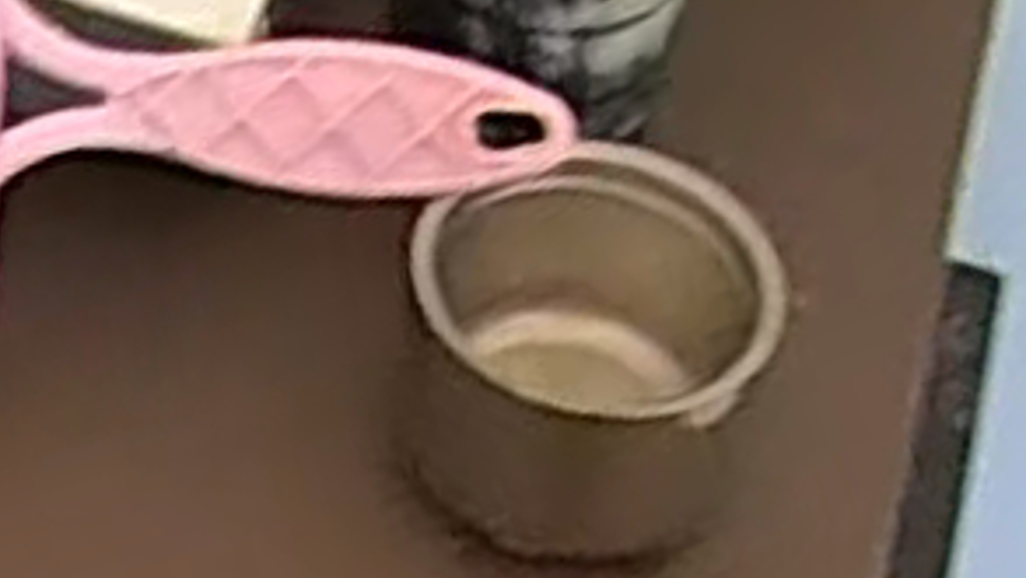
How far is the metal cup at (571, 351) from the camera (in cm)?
46.5
